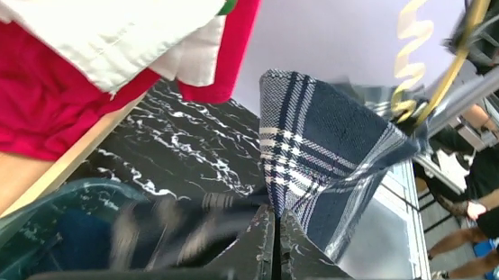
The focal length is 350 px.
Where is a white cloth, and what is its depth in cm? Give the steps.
Position in the image: (117, 15)
Endpoints: (20, 23), (223, 23)
Span in pixels = 223 - 20 = 203 px
Actual span ≈ 23.6 cm
Distance = focal length * actual span / span in pixels = 350 * 23.6 / 203 = 40.7 cm
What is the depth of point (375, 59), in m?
0.871
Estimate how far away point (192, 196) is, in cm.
70.2
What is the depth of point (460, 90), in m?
0.912
